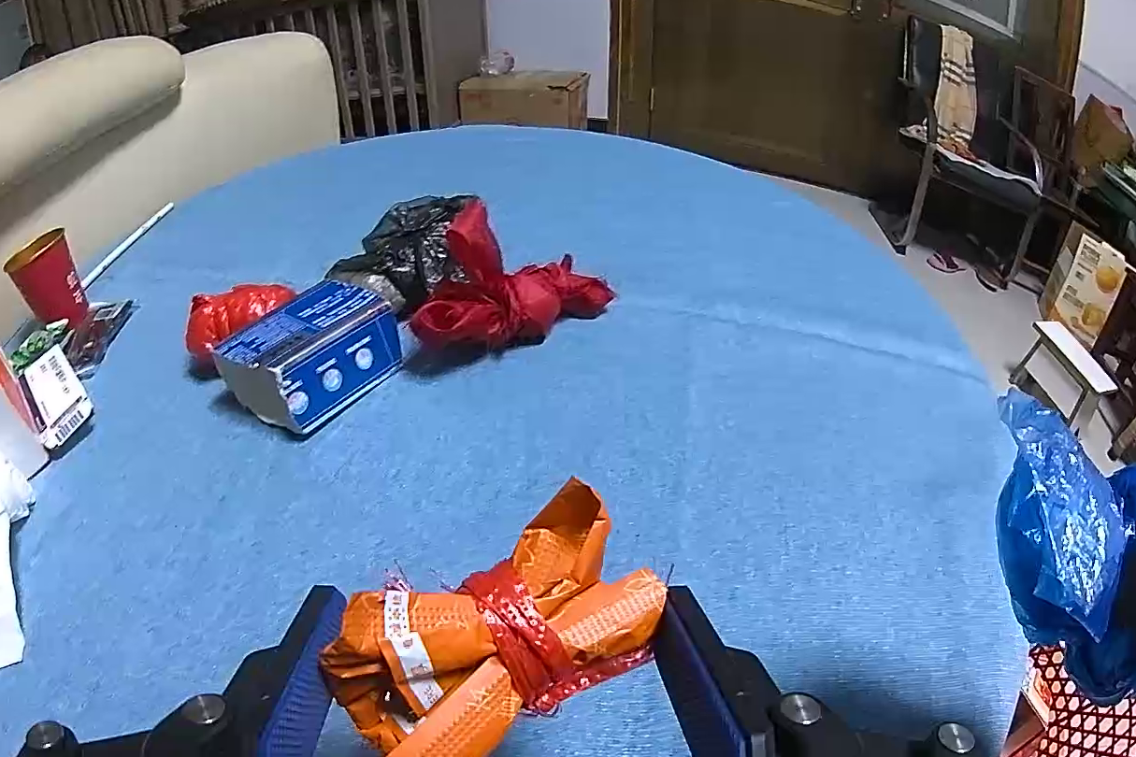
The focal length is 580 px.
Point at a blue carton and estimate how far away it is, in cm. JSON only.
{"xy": [322, 349], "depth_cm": 28.7}
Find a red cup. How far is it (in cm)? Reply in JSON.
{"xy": [41, 269], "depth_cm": 35.9}
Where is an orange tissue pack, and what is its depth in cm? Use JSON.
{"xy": [431, 674], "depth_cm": 9.6}
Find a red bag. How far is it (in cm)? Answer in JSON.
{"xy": [218, 315], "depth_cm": 31.6}
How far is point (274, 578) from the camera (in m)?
0.236
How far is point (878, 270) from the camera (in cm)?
40.8
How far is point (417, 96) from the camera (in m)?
1.805
